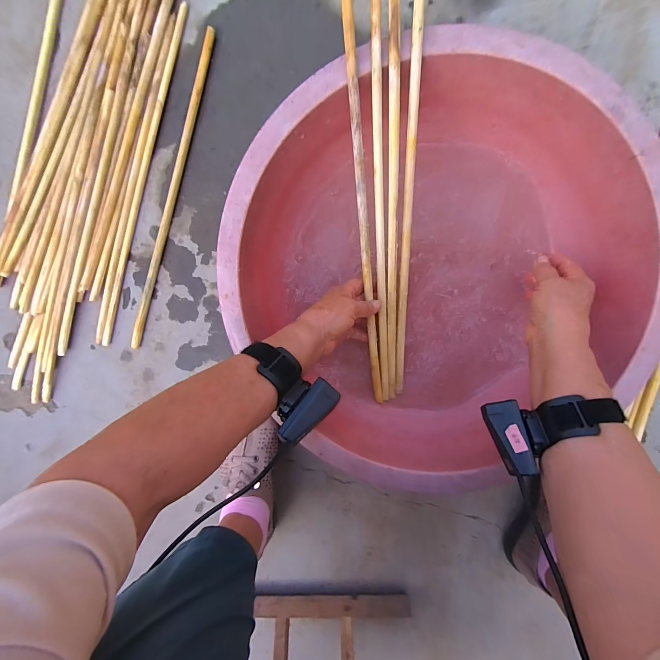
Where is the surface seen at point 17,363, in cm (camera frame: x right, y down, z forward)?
(-52.2, 5.6, 52.1)

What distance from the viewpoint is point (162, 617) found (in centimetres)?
22.1

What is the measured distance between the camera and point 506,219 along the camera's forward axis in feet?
1.390

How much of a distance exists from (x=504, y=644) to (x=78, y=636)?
63.3 centimetres

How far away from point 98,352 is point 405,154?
551mm

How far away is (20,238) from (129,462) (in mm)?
509

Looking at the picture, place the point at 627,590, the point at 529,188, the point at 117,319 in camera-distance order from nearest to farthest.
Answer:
the point at 627,590
the point at 529,188
the point at 117,319

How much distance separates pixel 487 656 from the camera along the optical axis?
0.500 metres

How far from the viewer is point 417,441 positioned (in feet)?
1.376

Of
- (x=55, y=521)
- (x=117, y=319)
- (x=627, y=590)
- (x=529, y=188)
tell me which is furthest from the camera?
(x=117, y=319)

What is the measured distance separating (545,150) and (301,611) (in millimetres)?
762

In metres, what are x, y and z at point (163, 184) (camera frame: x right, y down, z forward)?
(-0.253, -0.220, 0.473)

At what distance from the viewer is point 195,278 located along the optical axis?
1.614ft

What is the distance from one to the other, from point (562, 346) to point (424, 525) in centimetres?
39.4

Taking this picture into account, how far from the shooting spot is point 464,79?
1.119 feet

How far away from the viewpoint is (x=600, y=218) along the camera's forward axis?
1.206ft

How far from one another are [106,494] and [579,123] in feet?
1.720

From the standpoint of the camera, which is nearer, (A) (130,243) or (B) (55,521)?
(B) (55,521)

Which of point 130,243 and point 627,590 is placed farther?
point 130,243

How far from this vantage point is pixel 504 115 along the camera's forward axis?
1.215ft

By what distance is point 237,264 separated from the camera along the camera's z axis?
1.160 feet

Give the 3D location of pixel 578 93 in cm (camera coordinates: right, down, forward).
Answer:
(24.7, -23.6, 31.0)

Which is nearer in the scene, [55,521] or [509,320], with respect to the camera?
[55,521]
